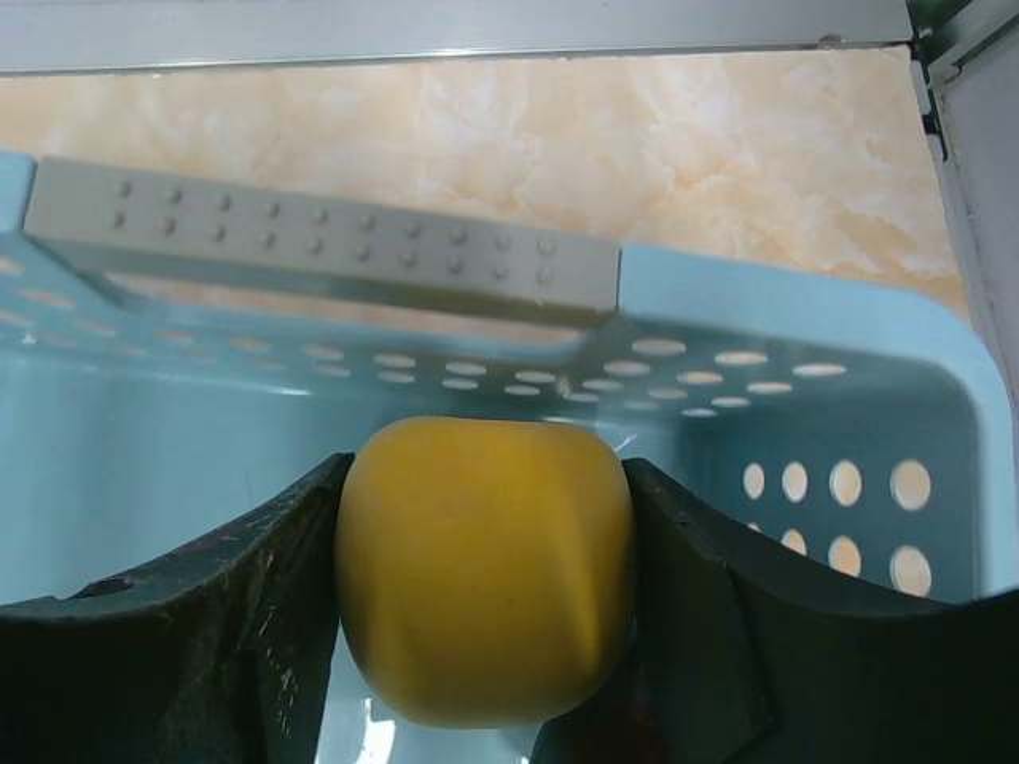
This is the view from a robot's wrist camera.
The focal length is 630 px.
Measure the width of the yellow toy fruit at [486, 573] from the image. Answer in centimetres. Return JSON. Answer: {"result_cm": 5.3}
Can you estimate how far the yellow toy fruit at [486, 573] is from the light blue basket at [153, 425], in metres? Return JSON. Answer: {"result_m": 0.100}
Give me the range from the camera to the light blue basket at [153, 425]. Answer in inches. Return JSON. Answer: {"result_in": 6.0}
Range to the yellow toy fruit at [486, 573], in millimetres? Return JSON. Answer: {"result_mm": 103}
